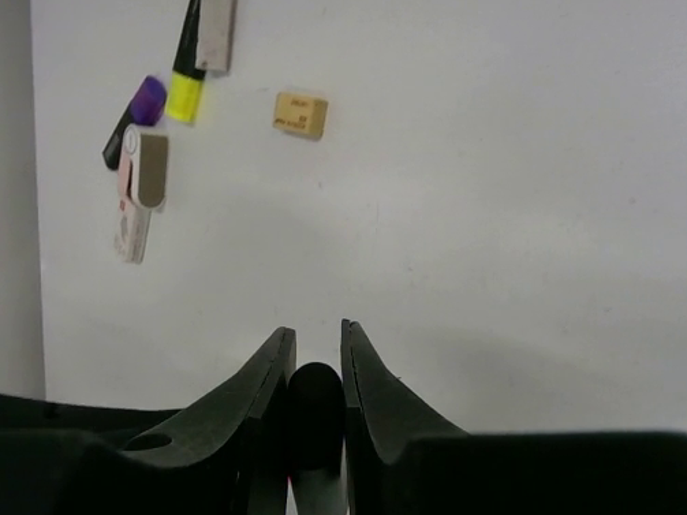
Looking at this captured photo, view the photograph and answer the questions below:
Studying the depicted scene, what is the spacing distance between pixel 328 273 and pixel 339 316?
0.088ft

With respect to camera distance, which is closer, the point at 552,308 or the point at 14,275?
the point at 552,308

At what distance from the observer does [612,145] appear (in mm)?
223

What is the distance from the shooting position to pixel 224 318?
40.7cm

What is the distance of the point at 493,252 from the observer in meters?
0.262

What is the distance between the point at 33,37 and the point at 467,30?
0.545 m

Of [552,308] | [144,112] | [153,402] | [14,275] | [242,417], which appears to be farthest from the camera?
[14,275]

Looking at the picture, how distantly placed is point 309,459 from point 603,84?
7.81 inches

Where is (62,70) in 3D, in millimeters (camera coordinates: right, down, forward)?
(-291, -193, 553)

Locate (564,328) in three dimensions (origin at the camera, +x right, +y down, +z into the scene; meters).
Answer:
(0.099, 0.032, 0.242)

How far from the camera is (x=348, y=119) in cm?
31.3

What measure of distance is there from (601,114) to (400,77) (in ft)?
0.346

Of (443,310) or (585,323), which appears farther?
(443,310)

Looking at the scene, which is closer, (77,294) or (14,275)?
(77,294)

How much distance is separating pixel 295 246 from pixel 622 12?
21.5 cm

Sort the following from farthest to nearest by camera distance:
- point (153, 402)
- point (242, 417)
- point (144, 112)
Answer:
point (153, 402) > point (144, 112) > point (242, 417)

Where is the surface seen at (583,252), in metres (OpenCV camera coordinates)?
(0.104, -0.002, 0.234)

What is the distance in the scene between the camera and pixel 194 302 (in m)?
0.431

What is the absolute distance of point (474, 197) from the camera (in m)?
0.266

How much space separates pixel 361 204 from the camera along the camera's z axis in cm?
31.2

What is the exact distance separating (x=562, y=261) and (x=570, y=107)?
67 mm

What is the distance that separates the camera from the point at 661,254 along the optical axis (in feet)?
0.705

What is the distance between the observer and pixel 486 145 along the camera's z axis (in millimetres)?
259
